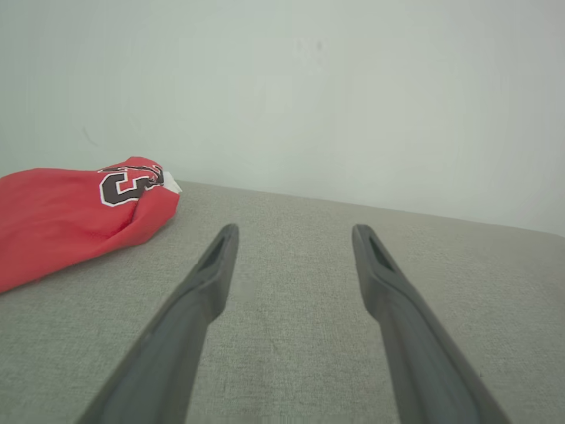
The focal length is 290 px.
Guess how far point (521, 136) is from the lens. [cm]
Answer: The distance between the camera and point (521, 136) comes out to 59.9 centimeters.
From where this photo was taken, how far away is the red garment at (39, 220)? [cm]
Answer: The distance between the camera and the red garment at (39, 220) comes out to 25.0 centimeters.
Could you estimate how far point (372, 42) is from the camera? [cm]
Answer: The depth of point (372, 42) is 49.3 centimeters.
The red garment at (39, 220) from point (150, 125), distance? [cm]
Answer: The Euclidean distance from the red garment at (39, 220) to point (150, 125) measures 32.2 centimeters.
